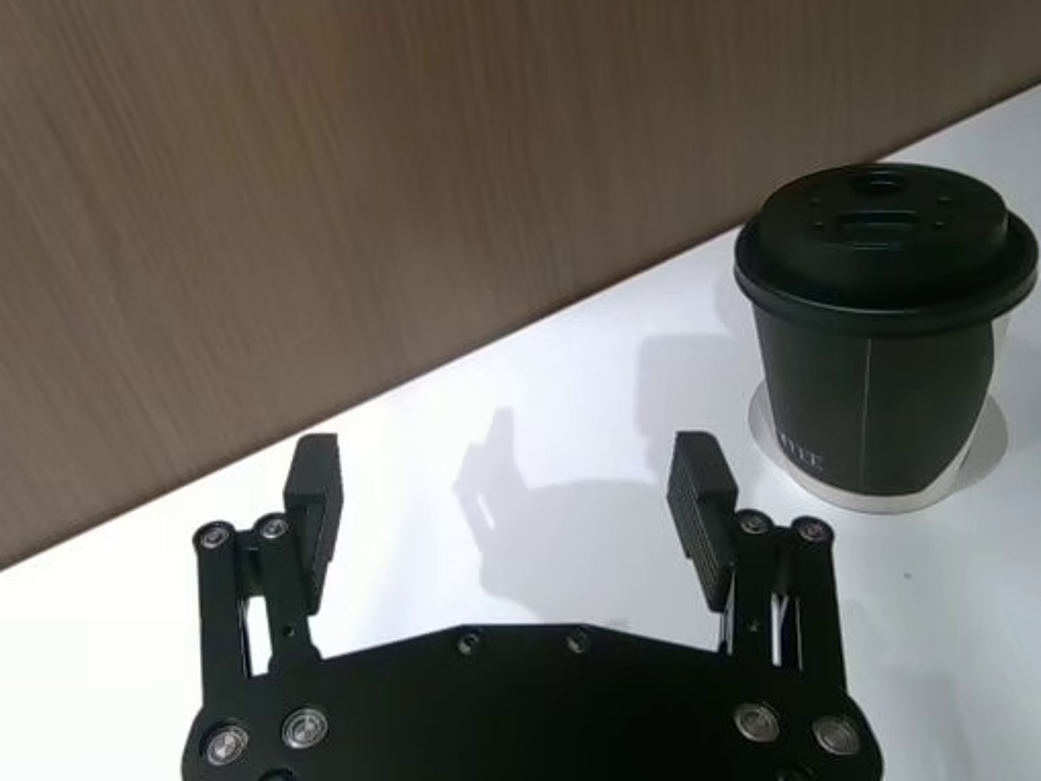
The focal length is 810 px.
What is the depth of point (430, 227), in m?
0.39
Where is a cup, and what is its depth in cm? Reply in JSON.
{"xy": [884, 274], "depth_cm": 22.7}
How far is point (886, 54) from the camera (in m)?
0.49
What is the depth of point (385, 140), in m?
0.36
